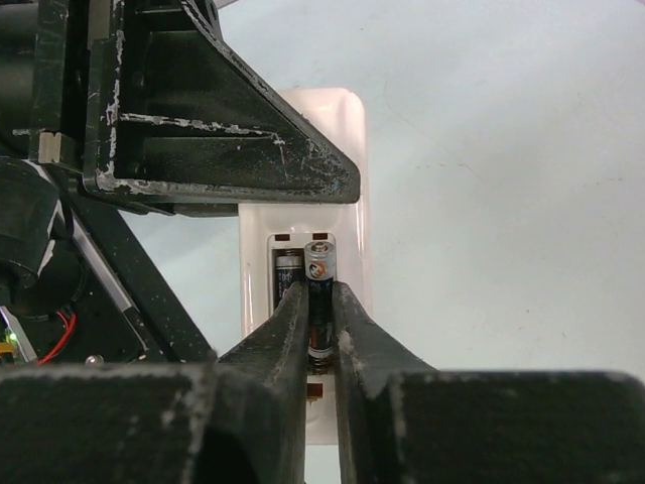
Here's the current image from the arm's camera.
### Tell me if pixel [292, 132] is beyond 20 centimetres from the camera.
No.

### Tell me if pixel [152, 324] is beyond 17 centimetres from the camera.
Yes.

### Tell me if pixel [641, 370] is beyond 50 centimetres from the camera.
No.

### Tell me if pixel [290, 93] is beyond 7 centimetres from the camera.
Yes.

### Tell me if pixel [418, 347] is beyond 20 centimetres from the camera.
Yes.

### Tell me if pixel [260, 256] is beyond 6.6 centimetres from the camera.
Yes.

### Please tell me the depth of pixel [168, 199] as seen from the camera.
14 centimetres.

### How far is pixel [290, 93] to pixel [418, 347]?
27 centimetres.

